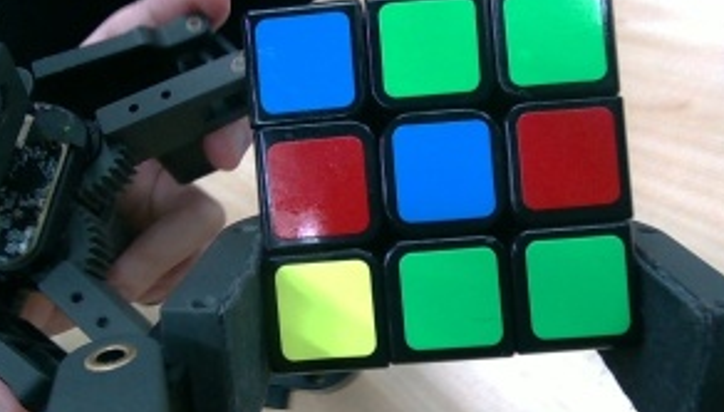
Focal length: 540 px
[request] What's the camera depth reading for the surface at column 78, row 363? Give it in centimetres. Just the number.
[reply] 6
[request] Distance of the surface at column 712, row 11 relative to the surface at column 373, row 343? Give it in centimetres. Just the number.
[reply] 35
[request] Is the surface at column 712, row 11 in excess of 60 cm from the lens?
[reply] no
[request] Need the farther of the surface at column 167, row 256 and the surface at column 373, row 343 from the camera.
[reply] surface at column 167, row 256
[request] Could you check if the surface at column 328, row 170 is closer to the camera than 15 cm?
[reply] yes
